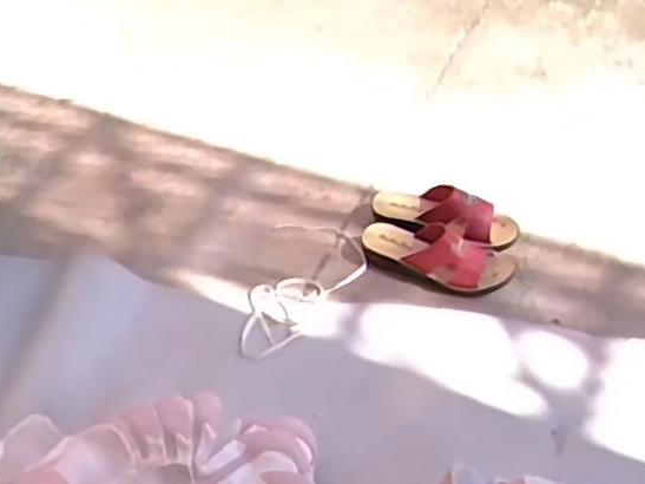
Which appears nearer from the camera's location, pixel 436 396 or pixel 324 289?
pixel 436 396

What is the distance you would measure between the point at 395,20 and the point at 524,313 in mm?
860

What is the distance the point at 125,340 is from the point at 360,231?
40.6cm

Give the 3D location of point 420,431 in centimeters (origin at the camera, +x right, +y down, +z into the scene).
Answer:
(12.2, 23.5, 94.6)

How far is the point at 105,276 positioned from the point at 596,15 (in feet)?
4.004

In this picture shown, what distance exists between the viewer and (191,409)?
88.5cm

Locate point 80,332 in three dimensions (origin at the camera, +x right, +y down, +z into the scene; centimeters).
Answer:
(-34.9, 13.0, 109.4)

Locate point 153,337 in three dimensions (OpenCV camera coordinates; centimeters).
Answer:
(-24.6, 13.8, 110.6)

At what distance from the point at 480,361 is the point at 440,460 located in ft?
0.605

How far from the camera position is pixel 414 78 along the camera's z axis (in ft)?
5.399

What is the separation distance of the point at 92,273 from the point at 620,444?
0.773 meters

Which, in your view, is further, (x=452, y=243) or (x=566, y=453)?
(x=452, y=243)

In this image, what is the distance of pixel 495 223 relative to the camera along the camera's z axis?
1199 mm

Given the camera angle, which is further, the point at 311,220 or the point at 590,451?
the point at 311,220

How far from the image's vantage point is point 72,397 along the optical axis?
1.031 m

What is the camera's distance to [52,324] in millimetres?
1094

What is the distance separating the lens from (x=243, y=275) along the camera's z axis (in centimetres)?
119.6

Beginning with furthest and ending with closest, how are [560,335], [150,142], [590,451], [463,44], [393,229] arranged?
[463,44] > [150,142] > [393,229] > [560,335] > [590,451]

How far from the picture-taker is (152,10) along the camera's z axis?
6.666 feet

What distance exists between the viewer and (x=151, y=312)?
1.129 m

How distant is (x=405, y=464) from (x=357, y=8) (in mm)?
1152

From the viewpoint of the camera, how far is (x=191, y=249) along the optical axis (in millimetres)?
1245

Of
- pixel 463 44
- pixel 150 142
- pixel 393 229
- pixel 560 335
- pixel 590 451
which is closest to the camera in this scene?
pixel 590 451
